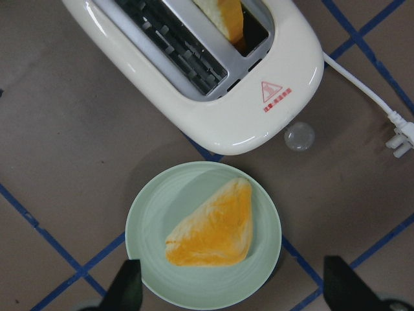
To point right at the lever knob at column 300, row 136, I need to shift 105 mm to the right and 61 mm up.
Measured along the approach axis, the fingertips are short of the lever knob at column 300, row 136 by 229 mm.
